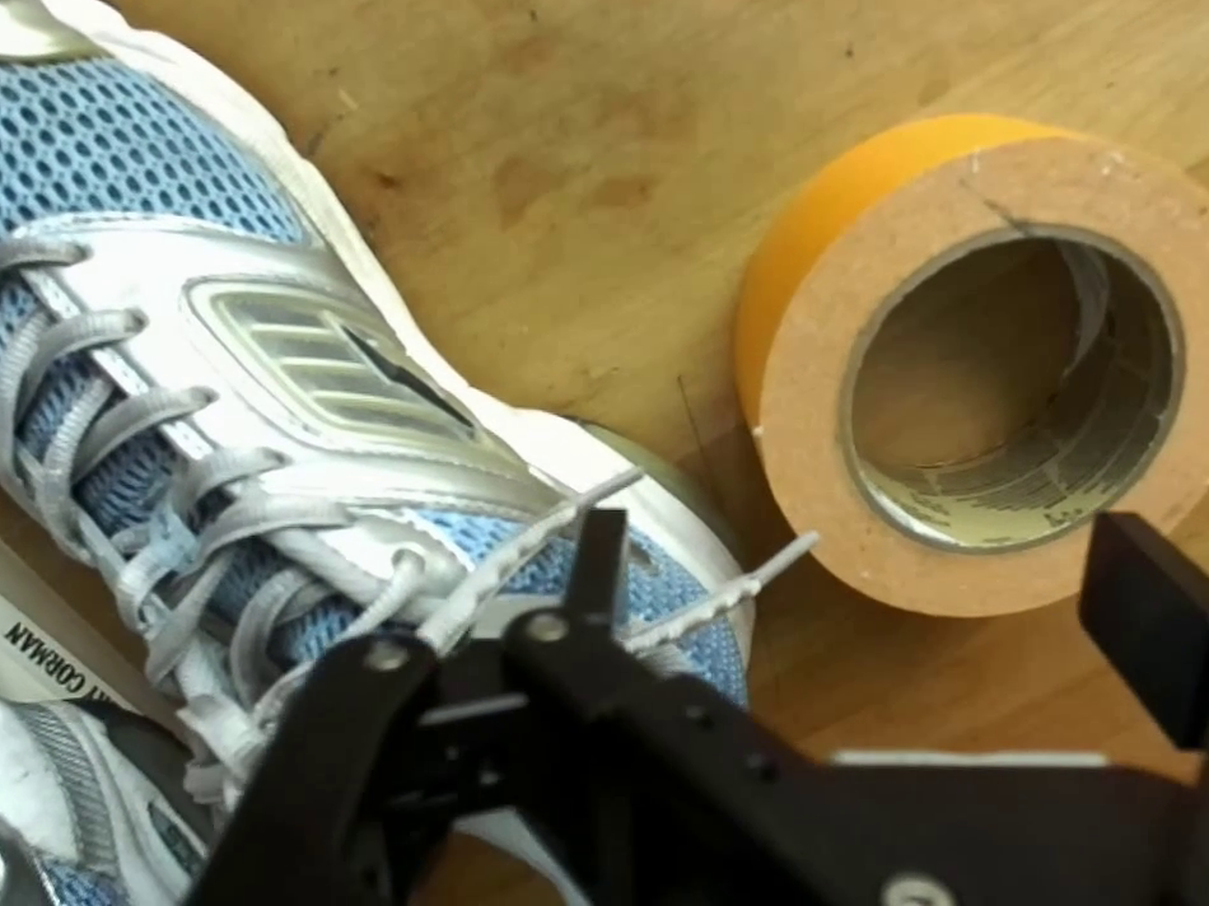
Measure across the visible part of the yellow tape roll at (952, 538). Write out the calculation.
Physical span ≈ 11.8 cm
Edge pixels: (935, 613), (1048, 128)
Apparent span = sqrt((1048 - 935)^2 + (613 - 128)^2) = 498 px
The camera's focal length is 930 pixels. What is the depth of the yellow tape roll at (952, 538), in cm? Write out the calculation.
Distance = focal length * physical span / apparent span = 930 * 11.8 / 498 = 22.0 cm
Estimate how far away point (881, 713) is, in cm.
31.4
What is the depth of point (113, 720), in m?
0.226
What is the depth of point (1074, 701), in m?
0.319
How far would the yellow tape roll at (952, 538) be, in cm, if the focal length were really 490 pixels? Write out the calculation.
Distance = focal length * physical span / apparent span = 490 * 11.8 / 498 = 11.6 cm
